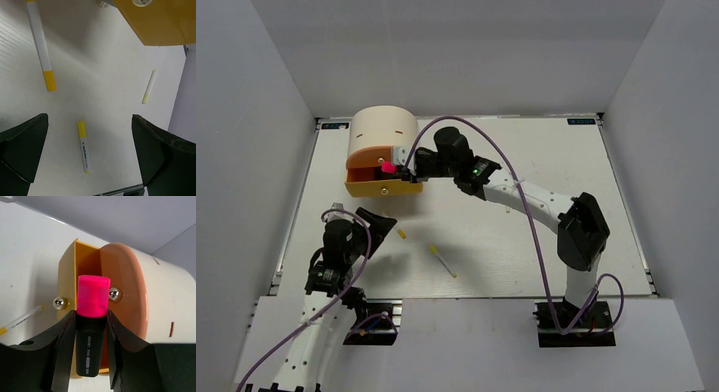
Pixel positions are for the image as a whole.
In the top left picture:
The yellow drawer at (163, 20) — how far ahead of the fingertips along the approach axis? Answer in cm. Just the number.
9.4
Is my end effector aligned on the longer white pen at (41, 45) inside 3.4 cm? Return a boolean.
false
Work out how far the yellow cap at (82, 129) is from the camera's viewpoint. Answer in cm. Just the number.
30.2
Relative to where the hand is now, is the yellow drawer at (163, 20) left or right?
right
